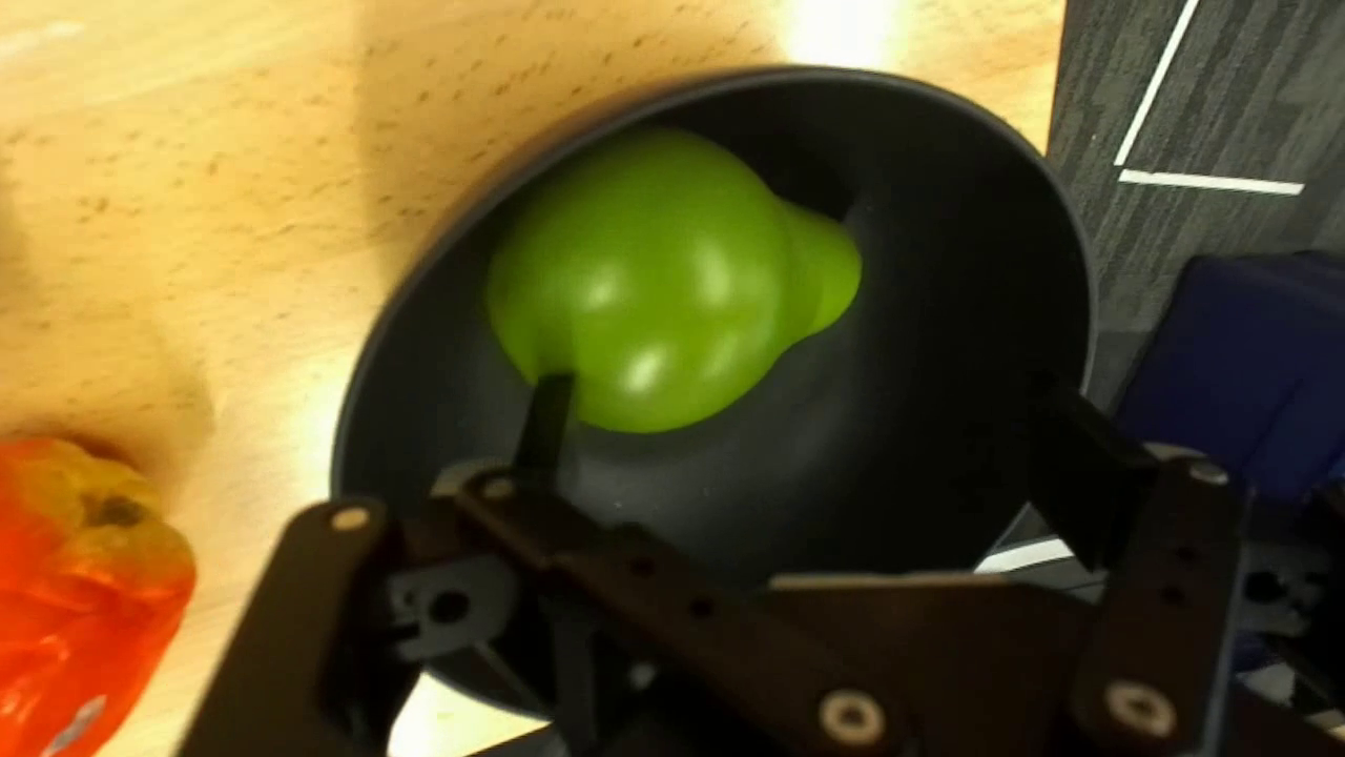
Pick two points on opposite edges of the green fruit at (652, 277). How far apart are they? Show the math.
Real span ≈ 6.5 cm
Opposite edges: (527, 379), (765, 187)
Span in the image = √((765 − 527)² + (379 − 187)²) = 306 px
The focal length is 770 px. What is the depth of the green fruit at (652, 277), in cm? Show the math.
Distance from the camera = focal length × real span / span in the image = 770 × 6.5 / 306 = 16.4 cm
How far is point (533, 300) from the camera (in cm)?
15.5
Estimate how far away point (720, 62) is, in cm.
18.4
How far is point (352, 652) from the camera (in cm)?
8.7
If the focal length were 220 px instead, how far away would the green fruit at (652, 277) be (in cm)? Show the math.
Distance from the camera = focal length × real span / span in the image = 220 × 6.5 / 306 = 4.7 cm
